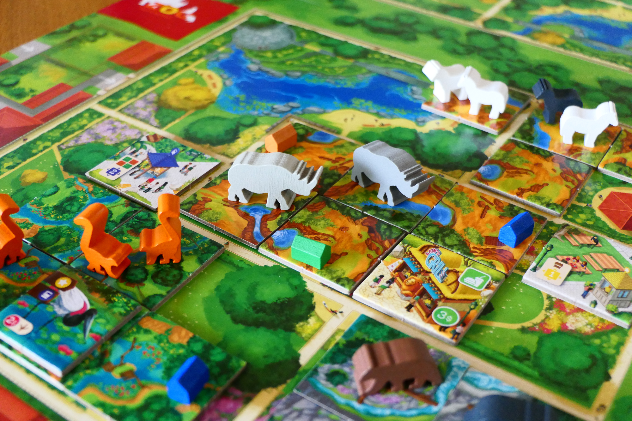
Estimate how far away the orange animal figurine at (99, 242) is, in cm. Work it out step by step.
Opposite edges: (80, 212), (120, 275)
Physical span: about 2.7 cm
Span in the image = sqrt((120 - 80)^2 + (275 - 212)^2) = 75 px
Focal length: about 770 px
Distance = focal length * physical span / span in the image = 770 * 2.7 / 75 = 27.7 cm
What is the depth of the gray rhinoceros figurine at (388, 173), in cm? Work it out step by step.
Opposite edges: (356, 148), (421, 192)
Physical span: about 3.2 cm
Span in the image = sqrt((421 - 356)^2 + (192 - 148)^2) = 78 px
Distance = focal length * physical span / span in the image = 770 * 3.2 / 78 = 31.6 cm
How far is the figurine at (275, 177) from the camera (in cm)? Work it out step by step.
Opposite edges: (228, 169), (315, 186)
Physical span: about 3.5 cm
Span in the image = sqrt((315 - 228)^2 + (186 - 169)^2) = 89 px
Distance = focal length * physical span / span in the image = 770 * 3.5 / 89 = 30.3 cm
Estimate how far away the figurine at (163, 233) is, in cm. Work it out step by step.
Opposite edges: (161, 194), (161, 263)
Physical span: about 2.6 cm
Span in the image = 263 - 194 = 69 px
Distance = focal length * physical span / span in the image = 770 * 2.6 / 69 = 29.0 cm
